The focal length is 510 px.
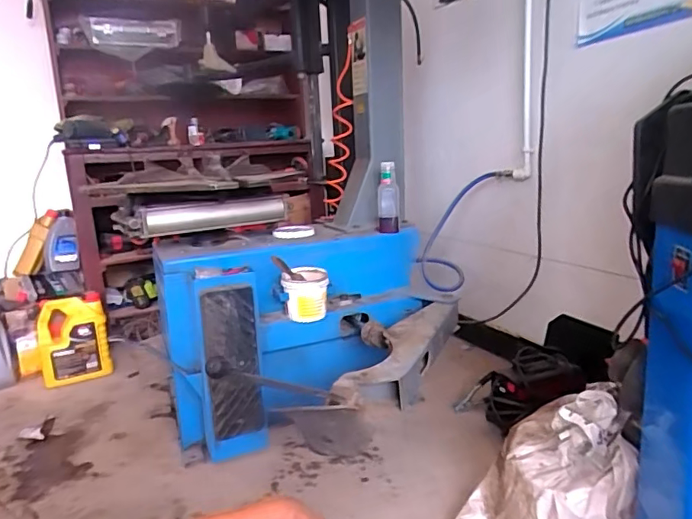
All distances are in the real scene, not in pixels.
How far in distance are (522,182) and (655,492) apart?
1.068 meters

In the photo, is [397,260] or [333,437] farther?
[397,260]

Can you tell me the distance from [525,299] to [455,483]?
742mm

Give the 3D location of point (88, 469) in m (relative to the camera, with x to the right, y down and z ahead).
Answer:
(-0.673, 0.546, 1.331)

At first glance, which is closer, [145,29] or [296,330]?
[296,330]

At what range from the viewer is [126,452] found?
1388 millimetres

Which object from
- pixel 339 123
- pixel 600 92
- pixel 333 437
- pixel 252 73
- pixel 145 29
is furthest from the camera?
pixel 252 73

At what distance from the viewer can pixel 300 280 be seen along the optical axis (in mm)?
1313

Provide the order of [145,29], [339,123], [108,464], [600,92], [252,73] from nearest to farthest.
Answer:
[108,464]
[600,92]
[339,123]
[145,29]
[252,73]

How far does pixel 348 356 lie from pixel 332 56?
3.762 ft

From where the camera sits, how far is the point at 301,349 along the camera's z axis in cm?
140.5

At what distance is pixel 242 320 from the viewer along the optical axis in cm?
125.4

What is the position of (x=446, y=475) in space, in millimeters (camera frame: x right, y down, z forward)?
(237, 509, 1201)

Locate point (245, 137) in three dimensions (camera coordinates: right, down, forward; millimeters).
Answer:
(-442, -537, 2238)

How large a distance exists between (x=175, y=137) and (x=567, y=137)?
58.47 inches

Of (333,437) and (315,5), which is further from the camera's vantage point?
(315,5)

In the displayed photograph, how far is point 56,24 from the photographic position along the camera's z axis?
204.9 cm

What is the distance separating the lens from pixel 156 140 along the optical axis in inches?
84.99

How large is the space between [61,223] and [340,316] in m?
1.331

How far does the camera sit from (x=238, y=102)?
2421 millimetres

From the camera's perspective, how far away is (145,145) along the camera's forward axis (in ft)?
6.568

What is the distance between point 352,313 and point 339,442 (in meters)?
0.475

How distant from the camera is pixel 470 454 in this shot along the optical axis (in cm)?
131.0
